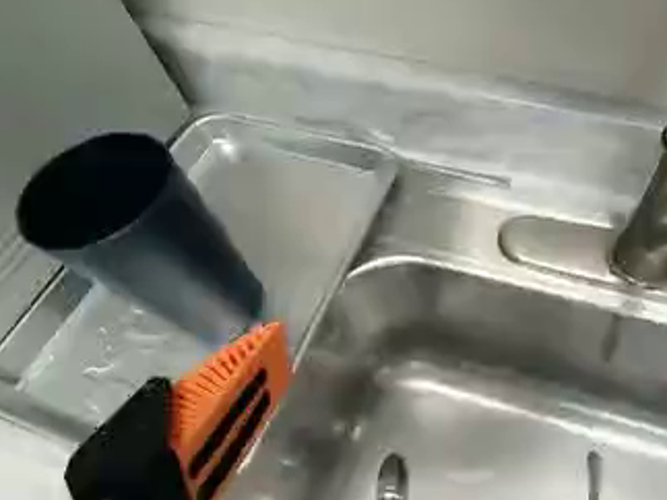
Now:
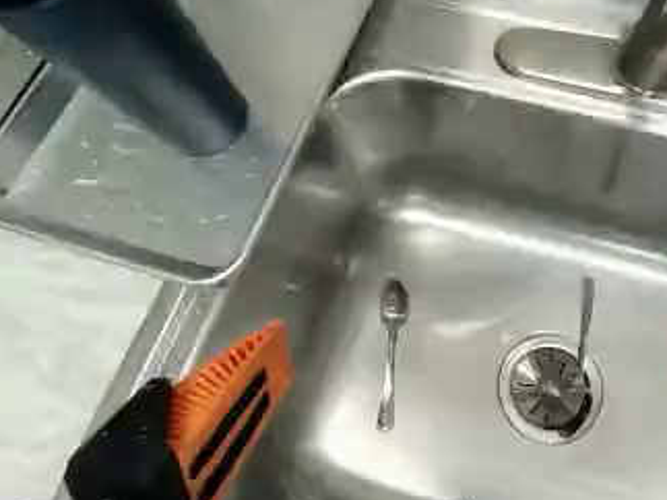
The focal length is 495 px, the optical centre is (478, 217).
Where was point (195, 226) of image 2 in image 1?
hidden
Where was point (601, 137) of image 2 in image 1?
[599, 321]
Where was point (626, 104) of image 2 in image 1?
[622, 292]
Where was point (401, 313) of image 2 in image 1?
[399, 493]
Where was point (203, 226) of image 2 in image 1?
hidden
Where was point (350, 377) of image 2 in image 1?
out of view
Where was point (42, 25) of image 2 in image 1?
[90, 260]
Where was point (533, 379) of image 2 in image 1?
out of view
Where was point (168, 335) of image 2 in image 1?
out of view
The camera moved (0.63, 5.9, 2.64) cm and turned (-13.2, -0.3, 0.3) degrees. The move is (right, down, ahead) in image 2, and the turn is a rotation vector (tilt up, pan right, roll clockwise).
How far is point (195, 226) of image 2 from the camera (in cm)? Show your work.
In image 1: hidden, so can't triangulate
Depth by eye: about 38.3 cm
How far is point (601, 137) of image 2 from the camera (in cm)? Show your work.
In image 1: (599, 321)
Lens distortion: small
With the camera's turn undone = (599, 321) rotated by (13.2, 0.3, -0.3) degrees = (599, 205)
Disparity in y = 205 - 137 = 68 px
Pixels from centre = 205 - 217 = -12 px
Depth = (focal length * move down - pixels from centre * move ahead) / disparity = (495 * 5.9 - (-12) * 2.64) / 68 = (2920.5 - (-31.68)) / 68 = 2952.18 / 68 = 43.4 cm
